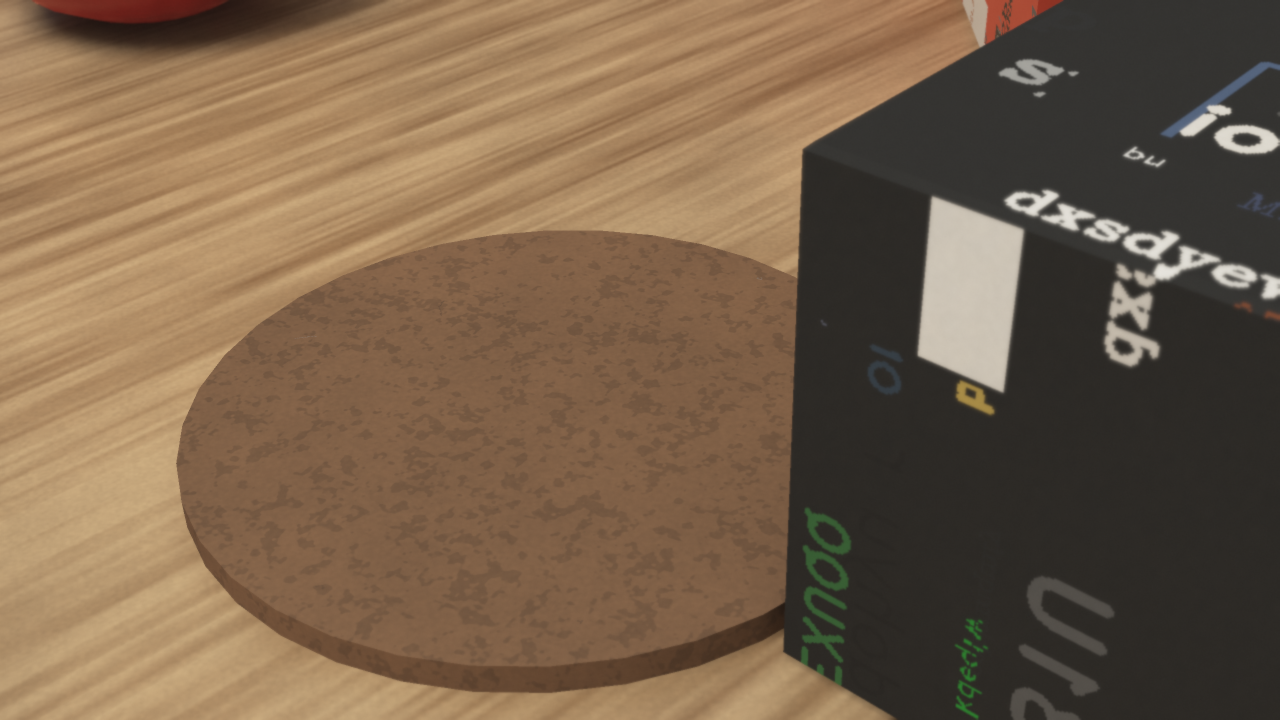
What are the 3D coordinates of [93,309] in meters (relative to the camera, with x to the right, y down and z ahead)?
(-0.083, -0.008, 0.248)

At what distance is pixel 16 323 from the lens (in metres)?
0.245

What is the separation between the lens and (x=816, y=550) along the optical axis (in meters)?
0.171

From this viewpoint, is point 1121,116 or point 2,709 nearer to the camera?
point 1121,116

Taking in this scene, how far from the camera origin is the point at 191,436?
0.700 feet

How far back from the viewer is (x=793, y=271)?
253 millimetres

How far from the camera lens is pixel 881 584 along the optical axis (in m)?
0.166

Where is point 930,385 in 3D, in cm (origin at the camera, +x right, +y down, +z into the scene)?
(2.7, 0.2, 15.0)

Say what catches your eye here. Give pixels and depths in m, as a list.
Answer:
- coaster (508, 462): 0.207 m

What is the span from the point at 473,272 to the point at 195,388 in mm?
45

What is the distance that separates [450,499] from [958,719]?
68 mm

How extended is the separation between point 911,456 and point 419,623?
6.1 centimetres

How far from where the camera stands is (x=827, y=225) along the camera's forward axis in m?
0.150

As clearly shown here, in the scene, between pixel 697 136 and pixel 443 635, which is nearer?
pixel 443 635

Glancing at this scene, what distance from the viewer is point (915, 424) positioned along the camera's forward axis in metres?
0.153

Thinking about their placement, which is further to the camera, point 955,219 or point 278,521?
point 278,521

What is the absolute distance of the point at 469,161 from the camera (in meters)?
0.286

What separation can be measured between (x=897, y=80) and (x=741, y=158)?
0.145 feet
